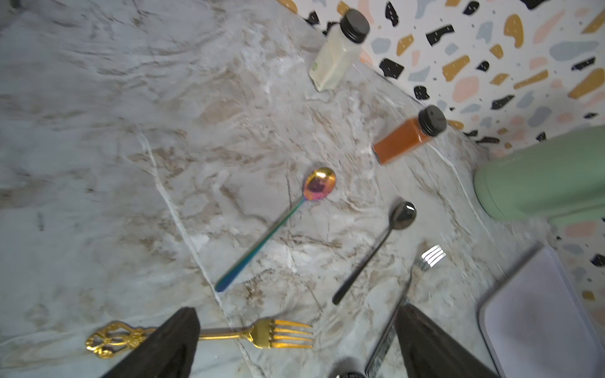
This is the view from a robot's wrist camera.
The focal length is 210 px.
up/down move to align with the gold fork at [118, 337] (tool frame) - down 0.102 m
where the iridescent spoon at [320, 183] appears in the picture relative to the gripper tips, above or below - above
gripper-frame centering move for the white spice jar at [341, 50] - right 0.061 m, then up 0.126 m
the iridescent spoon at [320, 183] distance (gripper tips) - 0.216 m
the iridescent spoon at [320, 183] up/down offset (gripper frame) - down 0.031 m
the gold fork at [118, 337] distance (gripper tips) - 0.198 m
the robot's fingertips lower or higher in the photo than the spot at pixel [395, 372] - higher
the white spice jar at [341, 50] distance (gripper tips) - 0.326 m
